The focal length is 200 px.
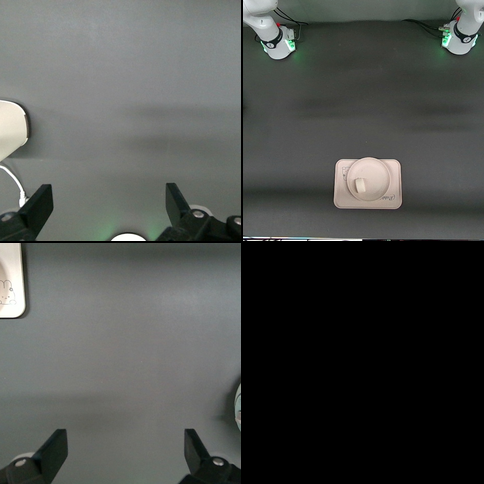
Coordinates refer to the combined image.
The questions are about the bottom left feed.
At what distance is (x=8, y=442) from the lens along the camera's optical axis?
617 mm

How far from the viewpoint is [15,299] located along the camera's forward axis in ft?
1.816

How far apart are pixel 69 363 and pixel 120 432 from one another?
0.243 metres

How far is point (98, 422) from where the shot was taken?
576 millimetres

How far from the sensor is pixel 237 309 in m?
0.488

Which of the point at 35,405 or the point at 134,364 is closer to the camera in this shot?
the point at 134,364

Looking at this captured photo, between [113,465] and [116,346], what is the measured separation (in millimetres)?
351

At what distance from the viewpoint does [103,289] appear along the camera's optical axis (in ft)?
1.719

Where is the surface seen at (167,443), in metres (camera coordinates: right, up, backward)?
(0.135, -0.229, -0.560)

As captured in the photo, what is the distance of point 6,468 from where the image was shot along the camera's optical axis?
108 mm

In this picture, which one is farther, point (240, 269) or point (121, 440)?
point (121, 440)

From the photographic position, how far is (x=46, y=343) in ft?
1.845

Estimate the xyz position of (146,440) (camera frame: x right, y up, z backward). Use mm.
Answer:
(76, -223, -566)

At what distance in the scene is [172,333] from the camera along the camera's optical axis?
517 mm

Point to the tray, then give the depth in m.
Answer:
[12,272], 0.546 m

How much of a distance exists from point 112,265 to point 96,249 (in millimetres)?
56

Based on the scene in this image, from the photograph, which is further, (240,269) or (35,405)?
(35,405)

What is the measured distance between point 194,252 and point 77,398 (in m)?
0.491
